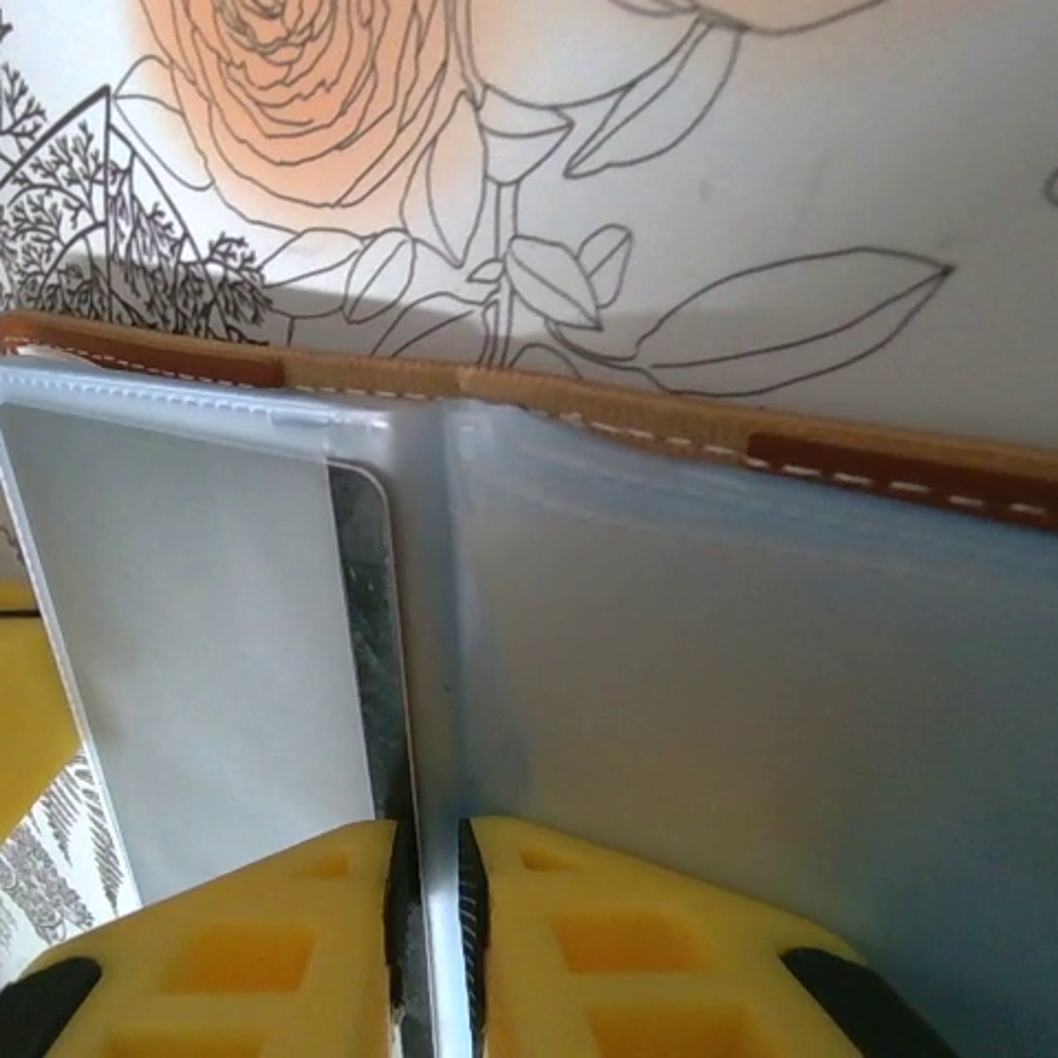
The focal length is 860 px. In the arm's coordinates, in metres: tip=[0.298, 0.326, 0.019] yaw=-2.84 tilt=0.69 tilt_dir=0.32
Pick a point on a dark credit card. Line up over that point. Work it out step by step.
Dark credit card: pixel (364, 640)
Where the gripper would land: (436, 856)
Offset right in the picture ≈ -0.007 m
Offset up in the picture ≈ 0.025 m
Picture right, in the arm's axes = (cos(yaw), sin(yaw)) = (cos(-2.84), sin(-2.84)) = (-0.955, -0.297)
Picture up, in the arm's axes = (-sin(yaw), cos(yaw)) = (0.297, -0.955)
Move = offset right · picture right + offset up · picture up = -0.007 · (-0.955, -0.297) + 0.025 · (0.297, -0.955) = (0.014, -0.022) m
Goal = tip + move = (0.298, 0.326) + (0.014, -0.022) = (0.312, 0.304) m
Length of the move = √(0.014² + (-0.022)²) = 0.026 m
Lined up before moving (within 0.02 m)? 0.026 ≥ 0.02, so no
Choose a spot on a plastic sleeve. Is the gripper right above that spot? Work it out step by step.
Plastic sleeve: pixel (188, 618)
Where the gripper would land: (436, 856)
Offset right in the picture ≈ -0.036 m
Offset up in the picture ≈ 0.018 m
Picture right, in the arm's axes = (cos(yaw), sin(yaw)) = (cos(-2.84), sin(-2.84)) = (-0.955, -0.297)
Picture up, in the arm's axes = (-sin(yaw), cos(yaw)) = (0.297, -0.955)
Move = offset right · picture right + offset up · picture up = -0.036 · (-0.955, -0.297) + 0.018 · (0.297, -0.955) = (0.040, -0.006) m
Goal = tip + move = (0.298, 0.326) + (0.040, -0.006) = (0.338, 0.320) m
Length of the move = √(0.040² + (-0.006)²) = 0.040 m
Lined up (within 0.02 m)? 0.040 ≥ 0.02, so no
